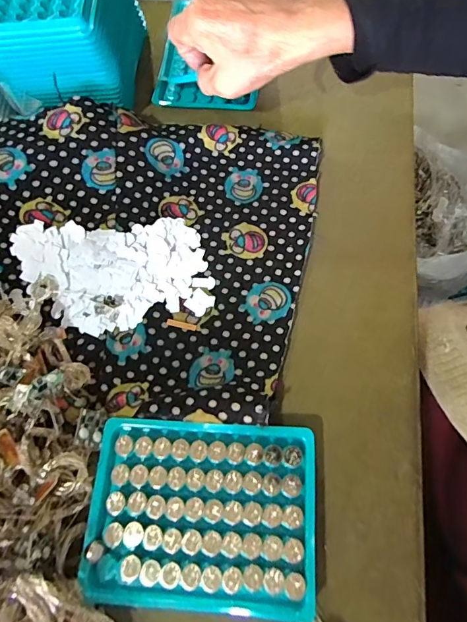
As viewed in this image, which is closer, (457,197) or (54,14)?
(54,14)

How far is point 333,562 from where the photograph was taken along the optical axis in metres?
0.265

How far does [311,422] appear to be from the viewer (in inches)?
11.29

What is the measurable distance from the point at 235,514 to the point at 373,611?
0.094m

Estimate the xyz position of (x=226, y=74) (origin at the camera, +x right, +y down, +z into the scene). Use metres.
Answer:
(-0.005, -0.179, 0.295)

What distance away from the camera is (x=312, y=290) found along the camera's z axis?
312 mm

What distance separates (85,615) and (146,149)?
29.8 centimetres

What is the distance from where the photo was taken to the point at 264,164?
339 millimetres

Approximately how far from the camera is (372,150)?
0.347 m

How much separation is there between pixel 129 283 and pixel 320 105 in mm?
238

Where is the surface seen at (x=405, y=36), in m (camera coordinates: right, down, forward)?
(0.121, -0.192, 0.263)

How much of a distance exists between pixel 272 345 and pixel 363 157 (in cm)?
18.7

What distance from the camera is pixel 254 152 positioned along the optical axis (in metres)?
0.341

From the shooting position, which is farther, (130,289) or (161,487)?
(130,289)

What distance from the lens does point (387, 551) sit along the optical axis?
26.4 centimetres

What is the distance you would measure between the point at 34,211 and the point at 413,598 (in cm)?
35.4

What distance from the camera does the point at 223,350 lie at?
302mm

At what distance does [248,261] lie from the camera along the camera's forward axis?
31.9cm

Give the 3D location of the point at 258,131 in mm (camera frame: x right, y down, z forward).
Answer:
(22, -159, 349)

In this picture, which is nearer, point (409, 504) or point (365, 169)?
point (409, 504)

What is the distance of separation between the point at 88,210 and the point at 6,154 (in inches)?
2.78

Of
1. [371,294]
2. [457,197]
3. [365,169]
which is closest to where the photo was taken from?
[371,294]

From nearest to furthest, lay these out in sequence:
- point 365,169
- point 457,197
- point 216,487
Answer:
point 216,487 → point 365,169 → point 457,197
